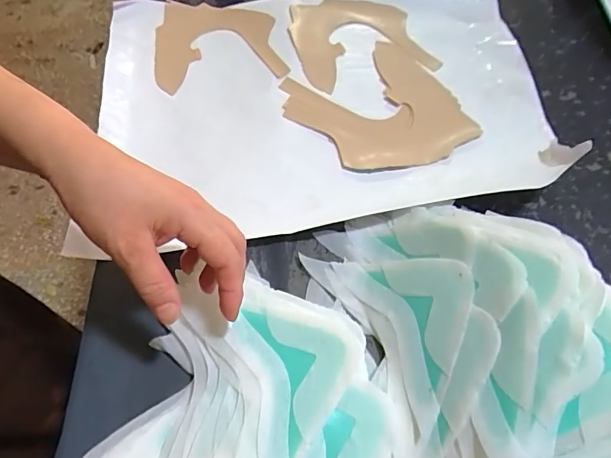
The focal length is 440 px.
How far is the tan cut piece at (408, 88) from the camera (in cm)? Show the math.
Edge pixels: (284, 116), (468, 116)
Actual size ≈ 20.0 cm
Size in pixels = 468 - 284 = 184 px
Depth = focal length × actual size / size in pixels = 440 × 20.0 / 184 = 47.8 cm
